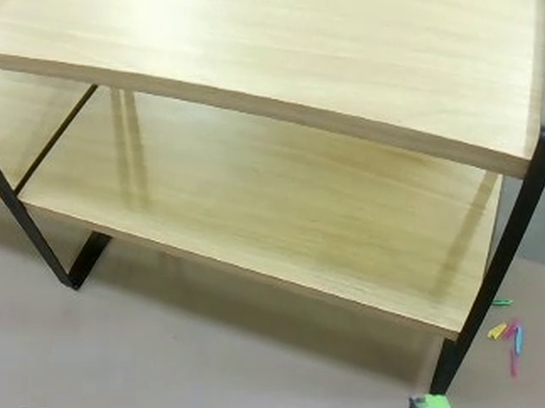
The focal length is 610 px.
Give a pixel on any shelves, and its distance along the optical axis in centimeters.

x=268, y=17, 34.3 centimetres

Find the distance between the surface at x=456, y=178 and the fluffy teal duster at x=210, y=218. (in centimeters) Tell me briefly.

I don't see the fluffy teal duster anywhere in the frame.

